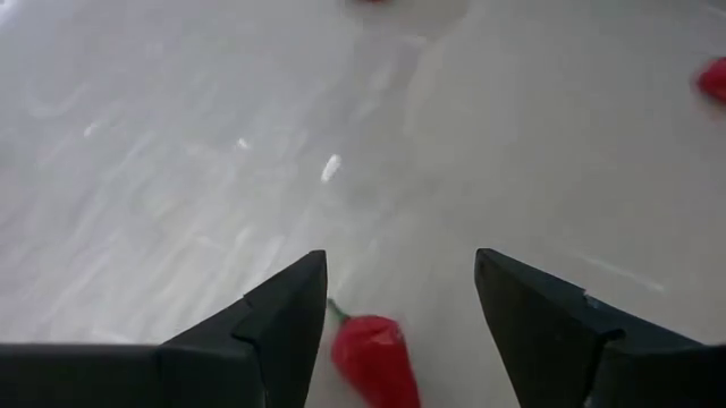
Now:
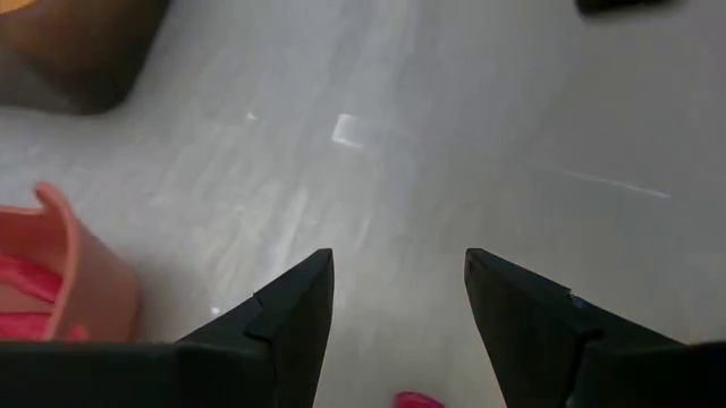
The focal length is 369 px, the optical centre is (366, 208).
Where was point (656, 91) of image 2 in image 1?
out of view
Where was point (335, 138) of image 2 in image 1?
out of view
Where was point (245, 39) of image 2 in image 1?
out of view
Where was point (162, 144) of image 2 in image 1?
out of view
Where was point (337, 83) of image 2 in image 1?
out of view
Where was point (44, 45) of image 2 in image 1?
out of view
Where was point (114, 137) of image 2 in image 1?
out of view
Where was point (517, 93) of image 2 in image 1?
out of view
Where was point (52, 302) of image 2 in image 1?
out of view
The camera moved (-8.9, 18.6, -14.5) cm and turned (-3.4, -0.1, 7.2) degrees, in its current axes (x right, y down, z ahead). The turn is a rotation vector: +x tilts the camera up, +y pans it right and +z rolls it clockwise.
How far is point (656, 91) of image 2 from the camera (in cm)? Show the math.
Match in image 1: out of view, so can't triangulate
Depth by eye ≈ 28.7 cm
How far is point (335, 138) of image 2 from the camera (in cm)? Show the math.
Match in image 1: out of view, so can't triangulate
Depth by eye ≈ 24.3 cm
